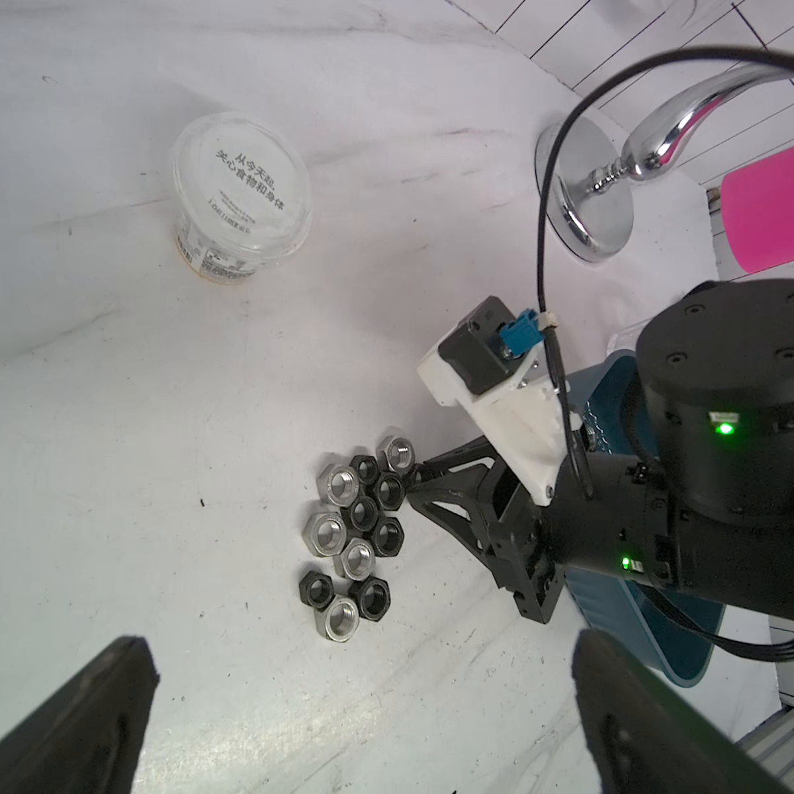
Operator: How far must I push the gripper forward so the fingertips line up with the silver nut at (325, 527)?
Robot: approximately 6.0 in
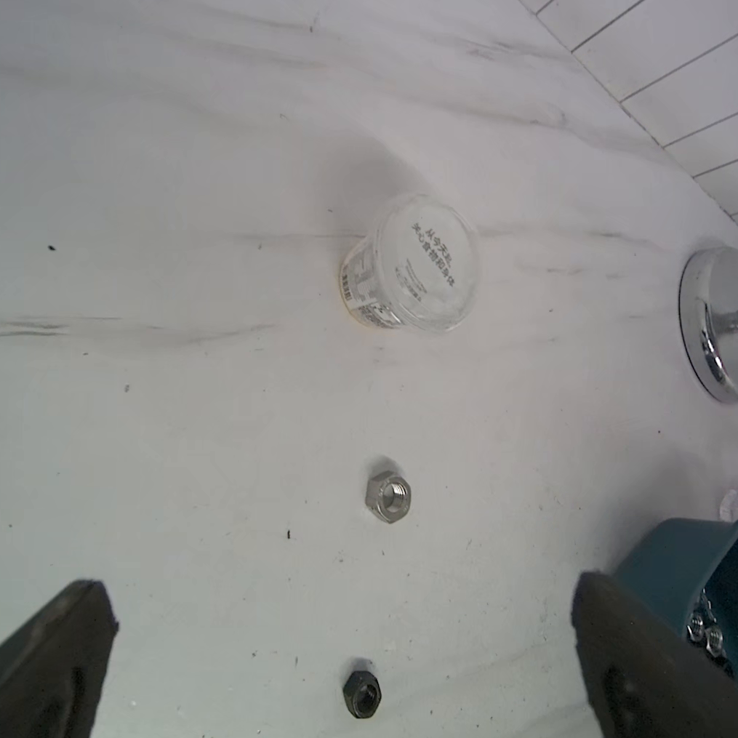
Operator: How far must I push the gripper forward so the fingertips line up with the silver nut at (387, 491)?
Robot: approximately 6.1 in
